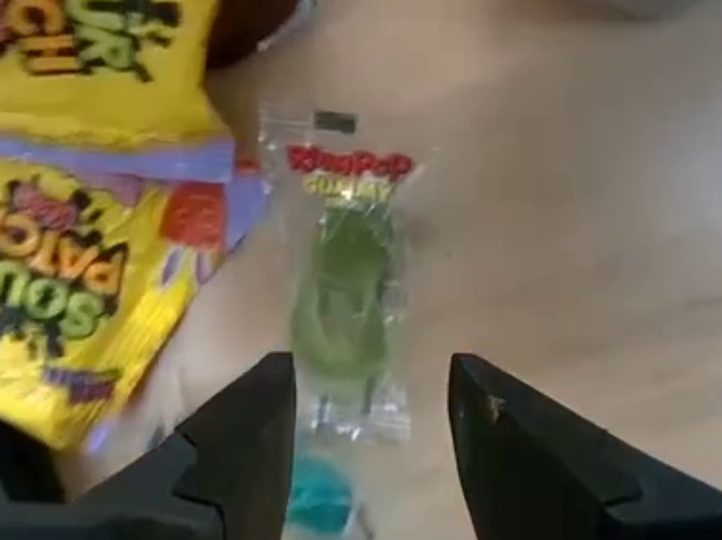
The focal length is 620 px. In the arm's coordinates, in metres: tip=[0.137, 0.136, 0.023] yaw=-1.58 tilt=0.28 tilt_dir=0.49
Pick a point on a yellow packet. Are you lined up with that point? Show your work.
Yellow packet: at (37, 273)
Where the gripper would land: (388, 339)
Offset right in the picture ≈ -0.079 m
Offset up in the picture ≈ 0.016 m
Picture right, in the arm's axes = (cos(yaw), sin(yaw)) = (cos(-1.58), sin(-1.58)) = (-0.009, -1.000)
Picture up, in the arm's axes = (-sin(yaw), cos(yaw)) = (1.000, -0.009)
Move = offset right × picture right + offset up × picture up = -0.079 × (-0.009, -1.000) + 0.016 × (1.000, -0.009) = (0.017, 0.079) m
Target = tip + move = (0.137, 0.136) + (0.017, 0.079) = (0.154, 0.215) m
Length of the move = √(0.017² + 0.079²) = 0.081 m
Lined up (within 0.02 m)? 0.081 ≥ 0.02, so no
